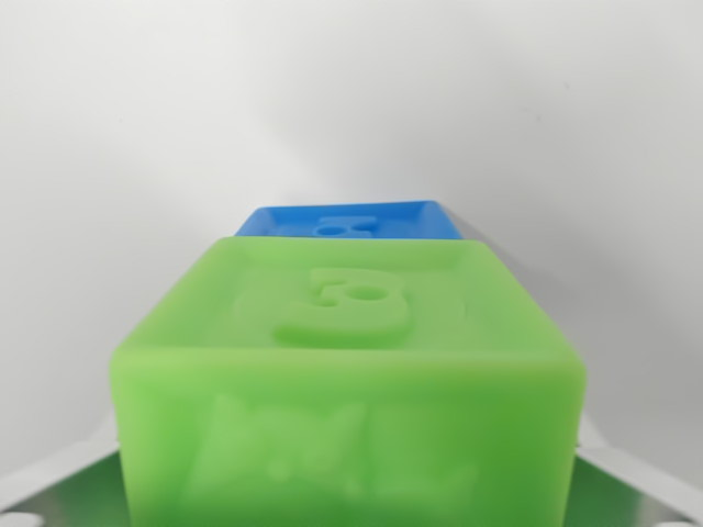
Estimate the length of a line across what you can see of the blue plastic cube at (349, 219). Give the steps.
Physical size ≈ 5.5 cm
Opposite edges: (248, 218), (449, 220)
Size in pixels = √((449 - 248)² + (220 - 218)²) = 201 px
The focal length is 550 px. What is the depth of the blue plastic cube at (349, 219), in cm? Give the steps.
Distance = focal length × physical size / size in pixels = 550 × 5.5 / 201 = 15.0 cm
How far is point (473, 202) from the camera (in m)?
0.163
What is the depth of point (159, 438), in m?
0.072
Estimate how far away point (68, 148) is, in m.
0.158
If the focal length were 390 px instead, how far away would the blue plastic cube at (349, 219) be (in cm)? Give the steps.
Distance = focal length × physical size / size in pixels = 390 × 5.5 / 201 = 10.7 cm
